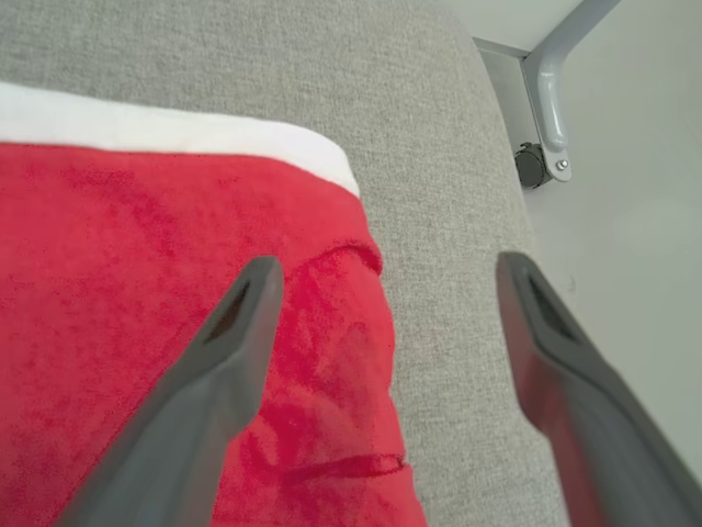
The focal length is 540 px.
Q: Find the difference in distance from the camera, the spot at pixel <455, 63> versus the spot at pixel <456, 385>. Report lengths in mm. Format: JSON
A: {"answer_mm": 86}
Q: What's the distance to the spot at pixel <592, 417> from the camera position? Report lengths in mm. Format: JSON
A: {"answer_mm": 74}
Q: Tell me the distance from the camera to the spot at pixel <258, 80>. Report lengths in mm. Format: JSON
A: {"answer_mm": 216}
Q: What is the depth value of the spot at pixel <449, 358>? Report lengths in mm. Format: JSON
A: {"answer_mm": 212}
Q: The spot at pixel <449, 358> and the spot at pixel <565, 408>: distance? Report lengths in mm. Format: JSON
A: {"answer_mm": 136}
Q: Which is closer to the camera if you compare the spot at pixel <24, 264> and the spot at pixel <565, 408>? Format: JSON
A: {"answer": "spot at pixel <565, 408>"}
